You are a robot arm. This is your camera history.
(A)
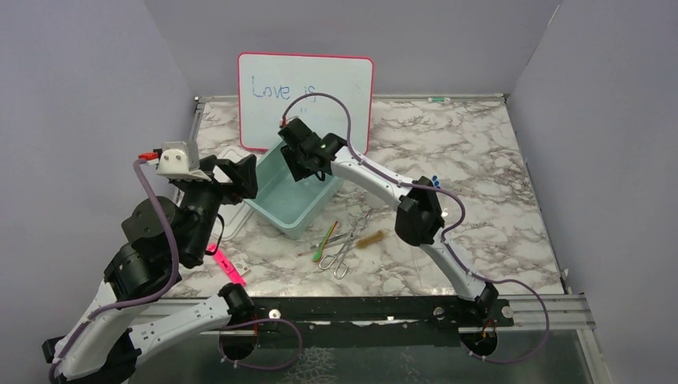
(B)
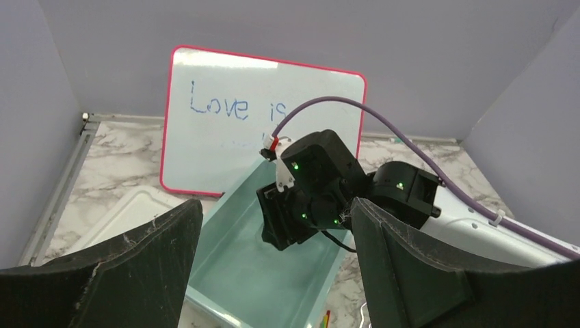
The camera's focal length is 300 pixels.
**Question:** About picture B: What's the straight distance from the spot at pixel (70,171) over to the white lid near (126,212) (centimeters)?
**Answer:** About 18.5 centimetres

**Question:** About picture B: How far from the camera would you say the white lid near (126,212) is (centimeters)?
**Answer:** About 56.4 centimetres

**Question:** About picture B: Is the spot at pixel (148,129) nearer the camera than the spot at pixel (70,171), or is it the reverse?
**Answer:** The spot at pixel (70,171)

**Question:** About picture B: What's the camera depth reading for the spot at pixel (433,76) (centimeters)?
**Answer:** About 82.8 centimetres

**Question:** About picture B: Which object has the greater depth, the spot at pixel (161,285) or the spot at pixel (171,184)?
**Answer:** The spot at pixel (171,184)

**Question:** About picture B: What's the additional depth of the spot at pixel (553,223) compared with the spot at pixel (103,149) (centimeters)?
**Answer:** About 10.7 centimetres

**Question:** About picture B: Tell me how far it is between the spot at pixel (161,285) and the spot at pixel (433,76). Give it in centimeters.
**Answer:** About 90.2 centimetres

